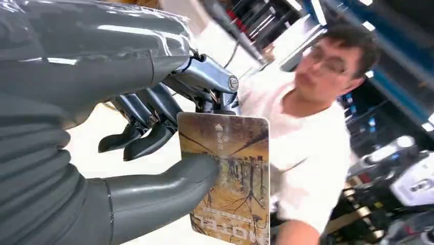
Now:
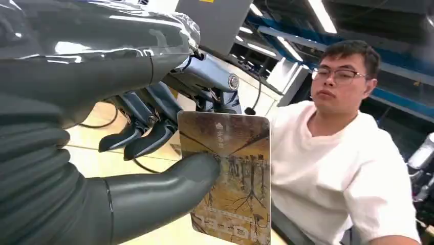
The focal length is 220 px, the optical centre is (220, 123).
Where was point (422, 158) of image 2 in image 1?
[384, 155]
